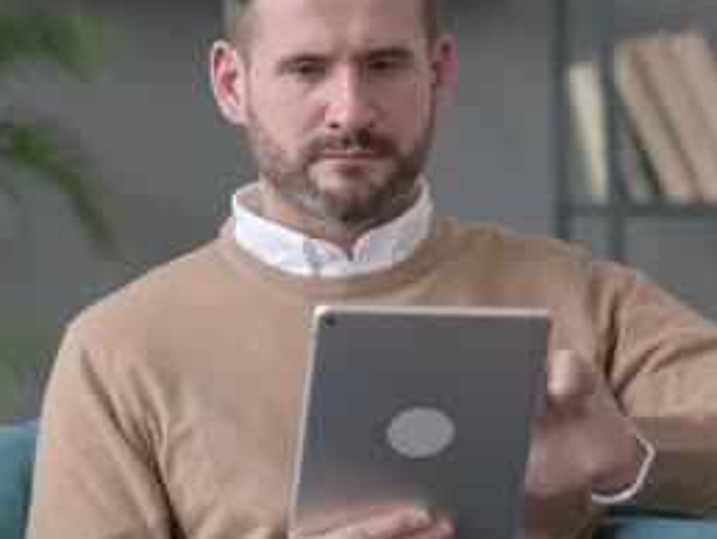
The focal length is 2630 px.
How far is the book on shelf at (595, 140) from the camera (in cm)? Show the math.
Edge pixels: (577, 61), (603, 201)
True size ≈ 22.5 cm
Apparent size = √((603 − 577)² + (201 − 61)²) = 142 px
Distance from the camera = focal length × true size ÷ apparent size = 2630 × 22.5 ÷ 142 = 416.7 cm
